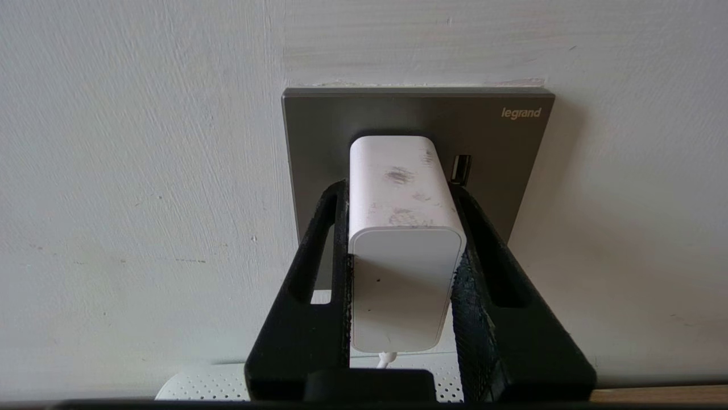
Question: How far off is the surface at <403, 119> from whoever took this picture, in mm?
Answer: Depth: 120 mm.

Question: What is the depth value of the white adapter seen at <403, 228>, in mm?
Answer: It's 93 mm away.

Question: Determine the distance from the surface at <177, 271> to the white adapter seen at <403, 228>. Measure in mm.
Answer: It's about 124 mm.

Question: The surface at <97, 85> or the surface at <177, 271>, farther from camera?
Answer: The surface at <177, 271> is further.

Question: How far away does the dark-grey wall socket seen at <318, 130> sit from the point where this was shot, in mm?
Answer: 121 mm or so.

